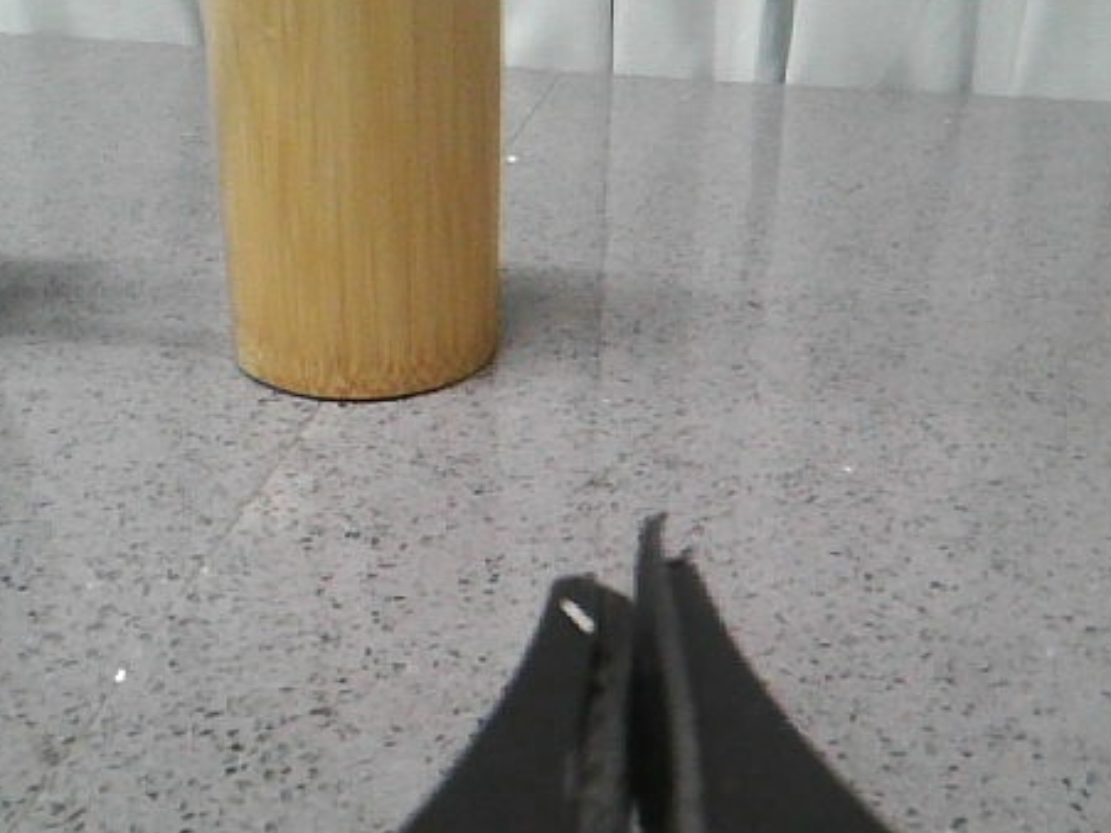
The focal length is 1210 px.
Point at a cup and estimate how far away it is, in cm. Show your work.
Pixel: (348, 8)
Edges: (220, 147), (498, 147)
Span in pixels = 498 - 220 = 278 px
True span: about 7.6 cm
Depth = focal length * true span / span in pixels = 1210 * 7.6 / 278 = 33.1 cm
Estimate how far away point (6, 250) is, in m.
0.449
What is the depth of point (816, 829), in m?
0.072
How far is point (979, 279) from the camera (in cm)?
45.9
